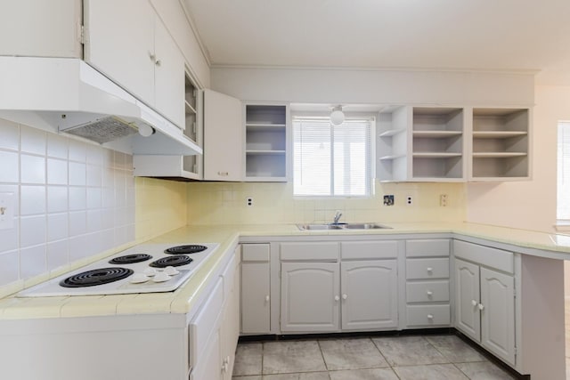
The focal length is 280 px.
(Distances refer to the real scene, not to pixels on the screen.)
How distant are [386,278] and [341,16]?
2.01 metres

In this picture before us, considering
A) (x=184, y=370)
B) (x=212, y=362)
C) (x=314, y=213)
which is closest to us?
(x=184, y=370)

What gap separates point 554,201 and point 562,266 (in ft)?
5.62

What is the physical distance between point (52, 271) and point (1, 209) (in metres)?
0.31

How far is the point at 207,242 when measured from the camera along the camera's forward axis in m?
1.76

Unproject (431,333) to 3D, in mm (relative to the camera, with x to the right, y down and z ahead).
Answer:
(1254, 1227, 2383)

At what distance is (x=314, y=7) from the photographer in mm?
1796

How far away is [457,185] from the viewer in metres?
2.96

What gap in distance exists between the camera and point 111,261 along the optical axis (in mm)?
1294

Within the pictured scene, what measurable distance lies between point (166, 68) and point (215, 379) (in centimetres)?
156

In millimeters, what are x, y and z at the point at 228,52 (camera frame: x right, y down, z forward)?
(-483, -1172, 2379)

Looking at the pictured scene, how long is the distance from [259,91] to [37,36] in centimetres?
191

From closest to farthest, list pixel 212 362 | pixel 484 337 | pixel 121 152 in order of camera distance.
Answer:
pixel 212 362
pixel 121 152
pixel 484 337

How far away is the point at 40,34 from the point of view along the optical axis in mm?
806

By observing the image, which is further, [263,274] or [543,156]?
[543,156]

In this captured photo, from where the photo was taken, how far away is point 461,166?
8.75 feet

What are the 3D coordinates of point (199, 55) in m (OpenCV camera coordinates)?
(-0.68, -1.08, 2.24)

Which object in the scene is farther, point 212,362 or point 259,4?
point 259,4

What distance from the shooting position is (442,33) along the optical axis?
82.2 inches

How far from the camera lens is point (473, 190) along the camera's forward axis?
296cm

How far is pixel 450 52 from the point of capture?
2.38 metres

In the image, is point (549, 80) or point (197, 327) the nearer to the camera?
point (197, 327)

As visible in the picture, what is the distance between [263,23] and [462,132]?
6.78 feet
